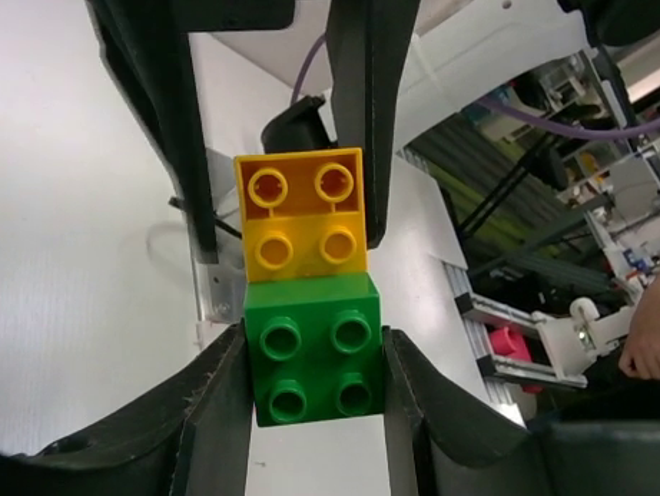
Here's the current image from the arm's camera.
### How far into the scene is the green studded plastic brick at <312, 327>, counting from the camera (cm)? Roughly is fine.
Seen from the camera, the green studded plastic brick at <312, 327> lies at a depth of 13 centimeters.

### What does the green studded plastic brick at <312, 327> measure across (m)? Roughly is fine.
The estimated width of the green studded plastic brick at <312, 327> is 0.03 meters.

